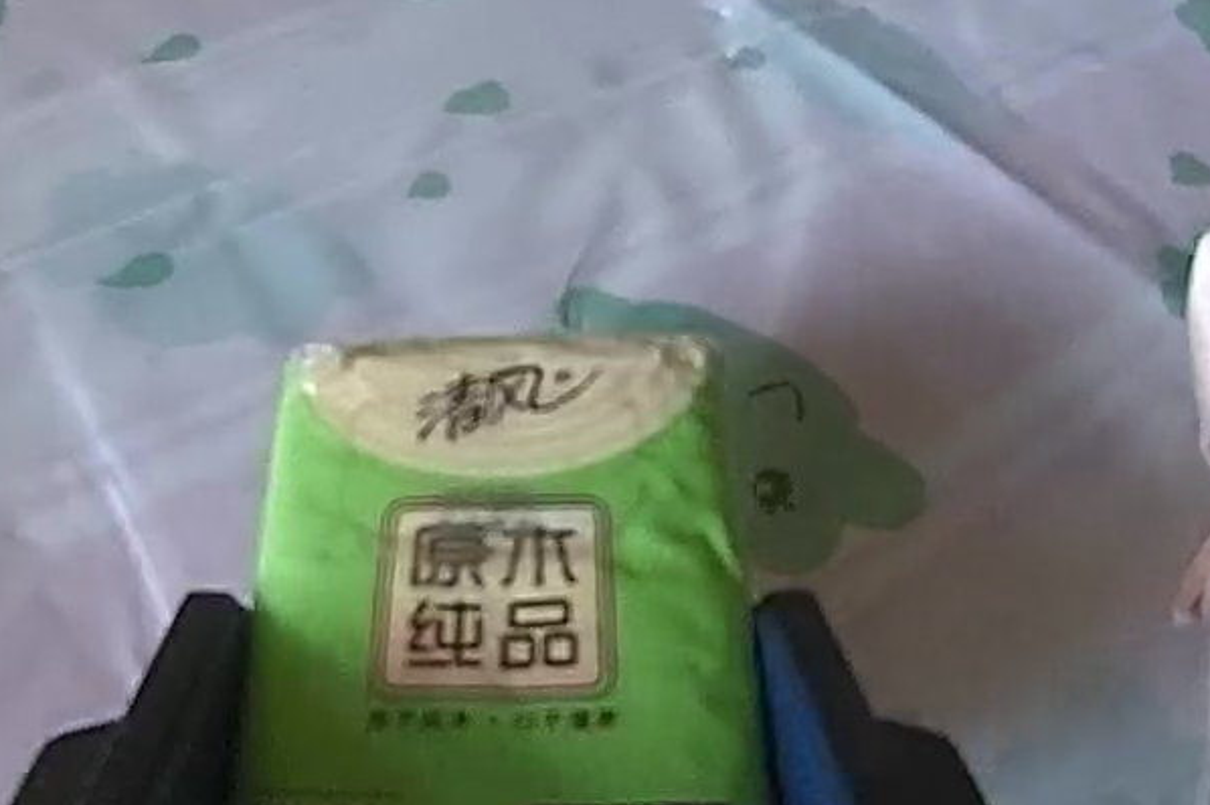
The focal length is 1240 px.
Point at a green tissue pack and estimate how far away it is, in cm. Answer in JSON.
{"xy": [502, 741], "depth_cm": 10.3}
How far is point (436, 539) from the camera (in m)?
0.12
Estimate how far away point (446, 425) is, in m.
0.13
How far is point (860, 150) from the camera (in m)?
0.24
